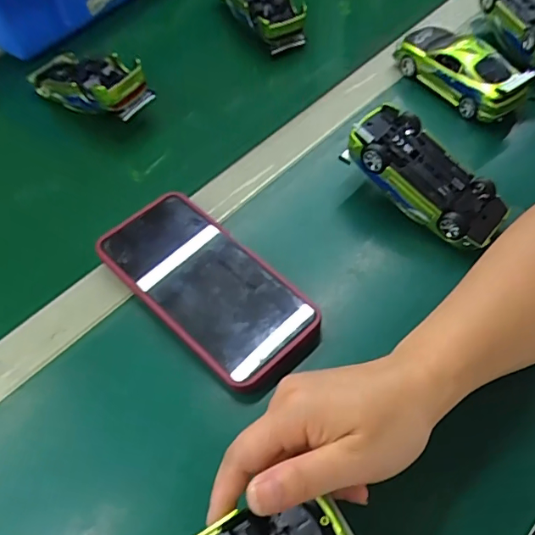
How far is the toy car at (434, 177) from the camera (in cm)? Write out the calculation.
Opposite edges: (360, 120), (495, 237)
Real size across the view ≈ 13.6 cm
Size in pixels = √((495 - 360)² + (237 - 120)²) = 179 px
Focal length ≈ 480 px
Depth = focal length · real size / size in pixels = 480 · 13.6 / 179 = 36.5 cm
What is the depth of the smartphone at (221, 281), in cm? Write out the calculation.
Opposite edges: (136, 213), (290, 367)
Real size across the view ≈ 15.3 cm
Size in pixels = √((290 - 136)² + (367 - 213)²) = 218 px
Depth = focal length · real size / size in pixels = 480 · 15.3 / 218 = 33.7 cm
